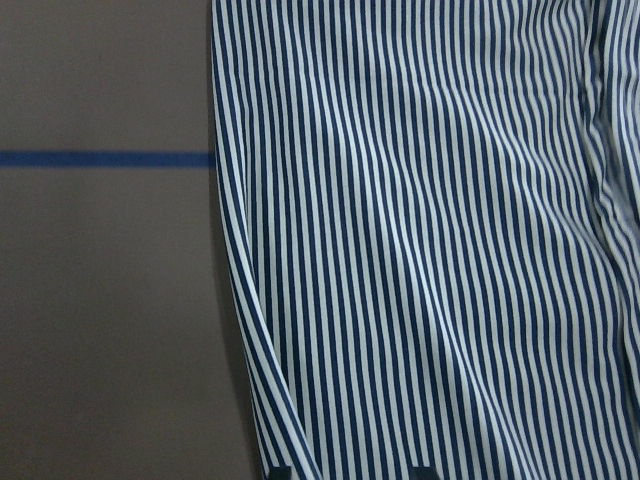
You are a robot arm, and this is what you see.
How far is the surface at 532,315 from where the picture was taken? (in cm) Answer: Approximately 25.5 cm.
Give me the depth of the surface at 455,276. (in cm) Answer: Approximately 26.0 cm.
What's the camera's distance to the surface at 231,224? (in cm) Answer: Approximately 24.2 cm.
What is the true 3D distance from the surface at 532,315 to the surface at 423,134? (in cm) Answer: Approximately 12.0 cm.
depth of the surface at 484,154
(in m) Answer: Approximately 0.273 m.
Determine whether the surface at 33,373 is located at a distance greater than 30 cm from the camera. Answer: No.
